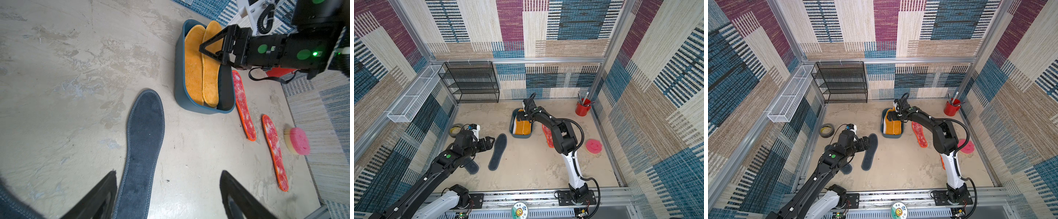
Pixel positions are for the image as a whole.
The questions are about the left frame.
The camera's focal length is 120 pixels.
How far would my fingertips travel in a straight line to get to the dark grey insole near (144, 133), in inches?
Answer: about 6.7 in
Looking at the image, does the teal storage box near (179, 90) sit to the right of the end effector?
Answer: yes
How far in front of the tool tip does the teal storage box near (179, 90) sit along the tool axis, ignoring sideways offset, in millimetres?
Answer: about 211 mm
